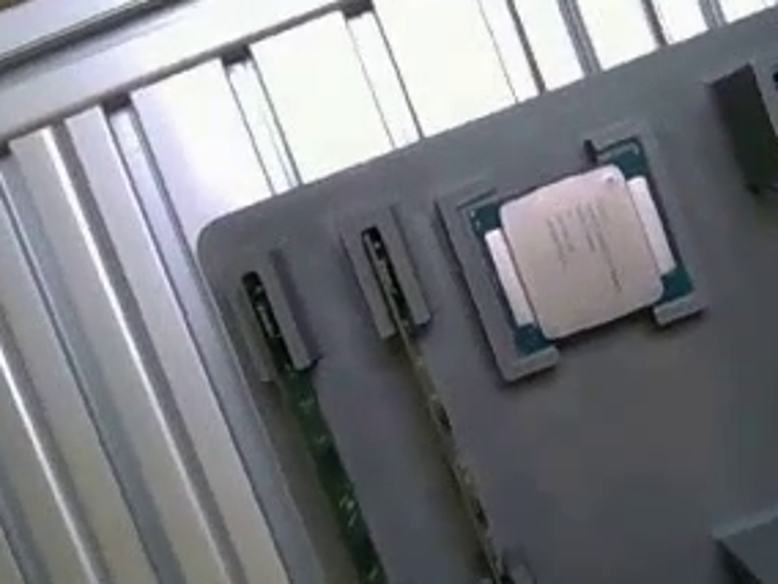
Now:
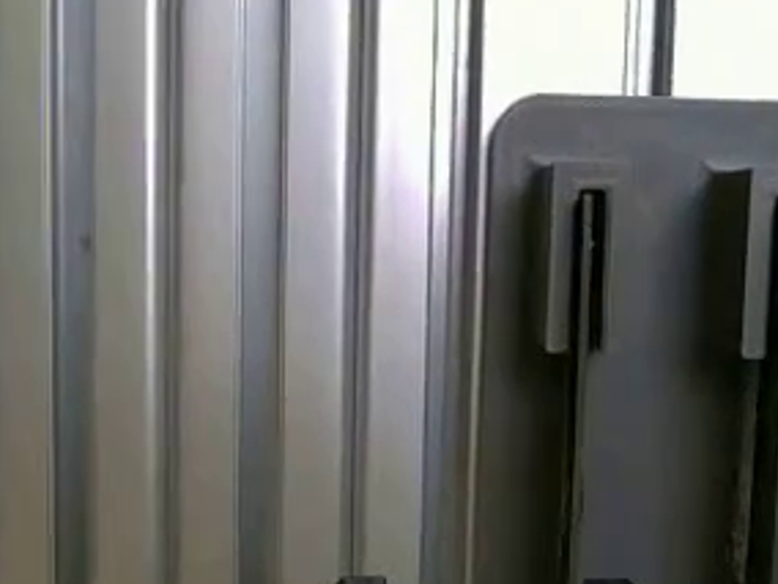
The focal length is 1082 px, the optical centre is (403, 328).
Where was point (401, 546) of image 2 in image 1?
[257, 537]
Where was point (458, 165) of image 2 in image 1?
[191, 280]
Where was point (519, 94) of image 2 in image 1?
[201, 226]
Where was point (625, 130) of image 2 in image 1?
[278, 219]
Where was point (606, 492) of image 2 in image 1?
[363, 450]
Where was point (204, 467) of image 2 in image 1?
[113, 536]
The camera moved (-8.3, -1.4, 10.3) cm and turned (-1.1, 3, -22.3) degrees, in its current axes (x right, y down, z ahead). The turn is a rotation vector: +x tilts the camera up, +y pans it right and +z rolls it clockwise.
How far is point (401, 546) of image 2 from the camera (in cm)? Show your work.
Same point in image 1: (257, 537)
Lens distortion: small
Without the rotation = (257, 537) rotated by (1.1, -3, 22.3) degrees = (136, 436)
Disparity in x = 136 - 401 = -265 px
Pixels from centre = 136 - 403 = -267 px
Depth = (focal length × move right - pixels from centre × move ahead) / disparity = (1082 × (-8.3) - (-267) × 10.3) / (-265) = (-8980.6 - (-2750.1)) / (-265) = -6230.5 / (-265) = 23.5 cm
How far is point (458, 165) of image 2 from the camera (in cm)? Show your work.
Same point in image 1: (191, 280)
Lens distortion: small
Without the rotation = (191, 280) rotated by (1.1, -3, 22.3) degrees = (171, 170)
Disparity in x = 171 - 458 = -287 px
Pixels from centre = 171 - 403 = -232 px
Depth = (focal length × move right - pixels from centre × move ahead) / disparity = (1082 × (-8.3) - (-232) × 10.3) / (-287) = (-8980.6 - (-2389.6)) / (-287) = -6591 / (-287) = 23.0 cm
